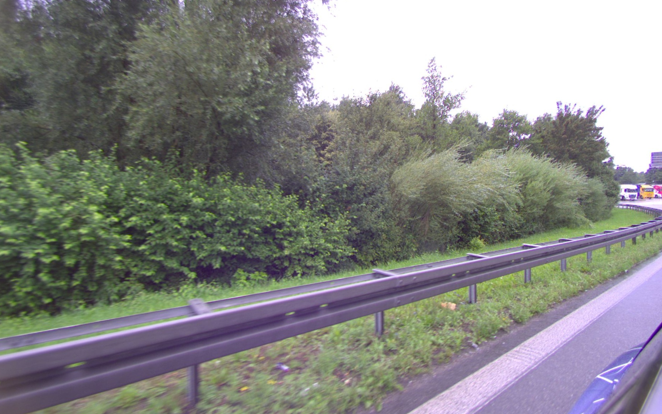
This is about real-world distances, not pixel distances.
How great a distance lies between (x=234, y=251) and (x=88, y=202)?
9.35ft

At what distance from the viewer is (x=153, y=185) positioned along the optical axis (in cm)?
719

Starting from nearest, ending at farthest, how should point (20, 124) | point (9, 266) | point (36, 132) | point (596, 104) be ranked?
1. point (9, 266)
2. point (20, 124)
3. point (36, 132)
4. point (596, 104)

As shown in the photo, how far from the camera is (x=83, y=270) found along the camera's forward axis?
19.6ft

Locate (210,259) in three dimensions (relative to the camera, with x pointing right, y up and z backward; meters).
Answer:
(-2.53, -1.06, -7.44)

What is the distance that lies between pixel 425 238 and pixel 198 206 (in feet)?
28.0

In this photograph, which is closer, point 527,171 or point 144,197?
point 144,197

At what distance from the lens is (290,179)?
984 centimetres

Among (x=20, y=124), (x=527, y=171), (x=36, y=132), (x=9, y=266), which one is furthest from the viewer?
(x=527, y=171)

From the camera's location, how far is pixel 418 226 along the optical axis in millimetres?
13073

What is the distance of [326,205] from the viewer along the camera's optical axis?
408 inches

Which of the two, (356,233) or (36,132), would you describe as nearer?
(356,233)

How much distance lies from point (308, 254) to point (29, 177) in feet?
19.6

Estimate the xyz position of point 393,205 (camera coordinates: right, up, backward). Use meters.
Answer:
(2.24, 0.05, -12.70)

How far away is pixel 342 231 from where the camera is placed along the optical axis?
10.5 m

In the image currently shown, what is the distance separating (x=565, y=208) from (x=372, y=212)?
18215mm

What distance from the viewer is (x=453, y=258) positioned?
33.1 feet

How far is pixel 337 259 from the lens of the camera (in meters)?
10.2

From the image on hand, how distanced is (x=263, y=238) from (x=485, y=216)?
11.1 metres

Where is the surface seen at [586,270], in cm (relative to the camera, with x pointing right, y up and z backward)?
(550, -131, -777)

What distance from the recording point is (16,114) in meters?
10.5

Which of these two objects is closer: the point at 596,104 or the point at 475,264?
the point at 475,264

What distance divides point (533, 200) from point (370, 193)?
36.1 ft
